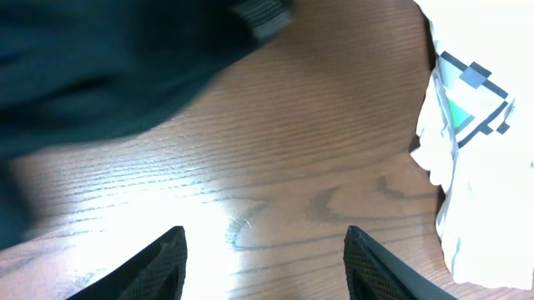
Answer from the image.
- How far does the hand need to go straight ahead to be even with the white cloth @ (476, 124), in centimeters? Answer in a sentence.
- The forward offset of the white cloth @ (476, 124) from the gripper's fingertips along the gripper's pointing direction is 17.4 centimetres.
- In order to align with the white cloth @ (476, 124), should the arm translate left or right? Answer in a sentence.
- Relative to the end effector, the white cloth @ (476, 124) falls on the right.
